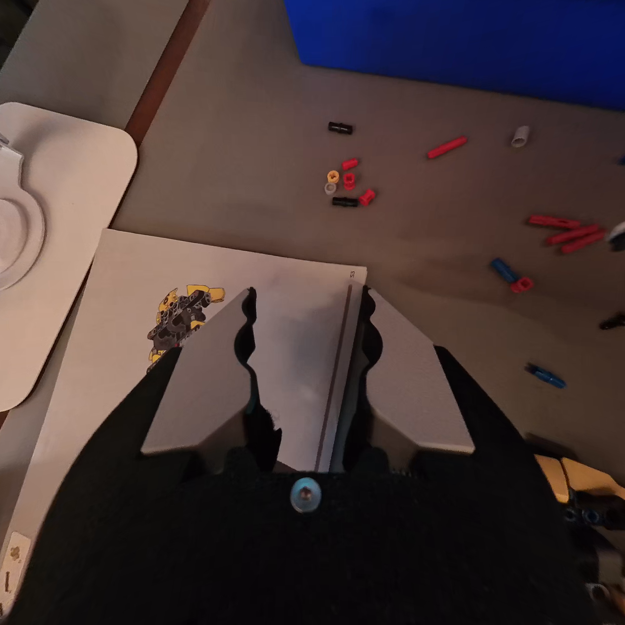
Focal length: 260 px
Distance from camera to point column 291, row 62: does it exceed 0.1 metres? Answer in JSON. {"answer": true}
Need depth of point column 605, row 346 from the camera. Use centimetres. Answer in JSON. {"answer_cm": 13.7}
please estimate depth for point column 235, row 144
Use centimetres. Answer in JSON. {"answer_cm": 19.0}
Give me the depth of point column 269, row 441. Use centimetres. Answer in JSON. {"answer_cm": 15.4}
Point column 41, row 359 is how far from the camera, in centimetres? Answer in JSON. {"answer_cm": 18.4}
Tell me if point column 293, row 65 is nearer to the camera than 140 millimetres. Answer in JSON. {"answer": false}
